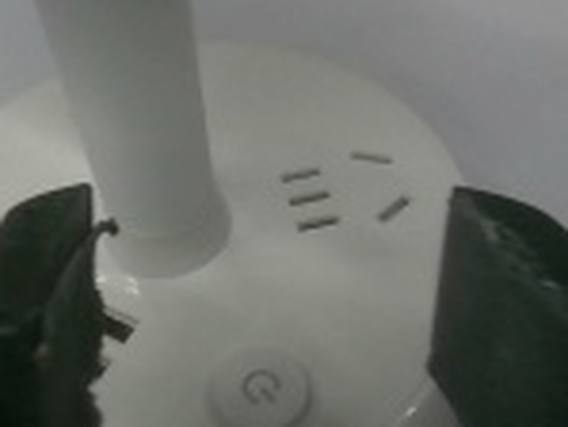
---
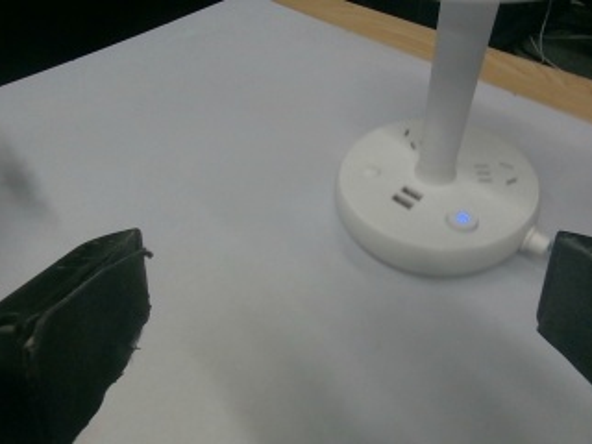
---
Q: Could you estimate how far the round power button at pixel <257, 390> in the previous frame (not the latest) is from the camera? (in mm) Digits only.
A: 135
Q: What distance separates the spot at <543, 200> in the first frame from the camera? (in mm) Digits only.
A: 197
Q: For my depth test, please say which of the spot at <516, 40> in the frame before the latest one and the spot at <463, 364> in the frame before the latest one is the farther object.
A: spot at <516, 40> in the frame before the latest one
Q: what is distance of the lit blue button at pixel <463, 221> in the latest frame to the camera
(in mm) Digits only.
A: 212
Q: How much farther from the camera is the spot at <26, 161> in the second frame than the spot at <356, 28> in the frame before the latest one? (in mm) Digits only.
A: 96
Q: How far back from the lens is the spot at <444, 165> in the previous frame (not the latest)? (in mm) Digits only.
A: 166
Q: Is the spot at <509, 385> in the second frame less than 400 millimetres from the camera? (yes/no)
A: Yes.
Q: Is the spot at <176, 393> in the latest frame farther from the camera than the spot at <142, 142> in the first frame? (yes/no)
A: Yes.
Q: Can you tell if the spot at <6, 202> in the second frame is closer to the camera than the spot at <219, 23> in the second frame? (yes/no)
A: Yes.
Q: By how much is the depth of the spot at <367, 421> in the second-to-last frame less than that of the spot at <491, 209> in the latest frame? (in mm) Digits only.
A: 83
